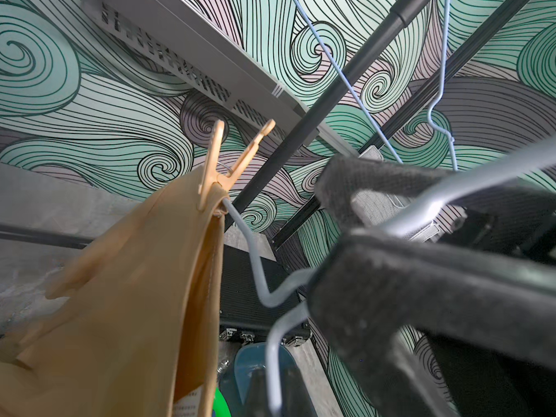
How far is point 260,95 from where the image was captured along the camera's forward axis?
1.459ft

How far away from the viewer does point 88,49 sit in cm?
45.7

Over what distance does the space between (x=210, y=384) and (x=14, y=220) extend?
50.0 centimetres

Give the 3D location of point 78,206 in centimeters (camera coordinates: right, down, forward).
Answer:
(-39.0, -0.3, 53.7)

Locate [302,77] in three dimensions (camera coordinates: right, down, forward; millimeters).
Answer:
(54, -271, 630)

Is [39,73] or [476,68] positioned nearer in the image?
[39,73]

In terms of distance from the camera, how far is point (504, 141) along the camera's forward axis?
64.4 centimetres

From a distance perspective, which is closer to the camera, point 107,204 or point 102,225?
point 102,225

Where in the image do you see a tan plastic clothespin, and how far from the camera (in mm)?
[214, 153], 191 mm

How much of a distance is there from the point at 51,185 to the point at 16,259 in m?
0.172

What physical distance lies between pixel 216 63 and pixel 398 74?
0.528 metres

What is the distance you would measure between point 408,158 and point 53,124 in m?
0.816

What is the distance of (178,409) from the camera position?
0.131 meters

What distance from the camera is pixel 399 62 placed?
694mm

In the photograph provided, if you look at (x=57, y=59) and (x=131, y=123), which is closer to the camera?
(x=57, y=59)

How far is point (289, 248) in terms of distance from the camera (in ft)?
3.196

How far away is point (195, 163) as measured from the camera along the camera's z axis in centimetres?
68.1

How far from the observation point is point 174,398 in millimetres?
135
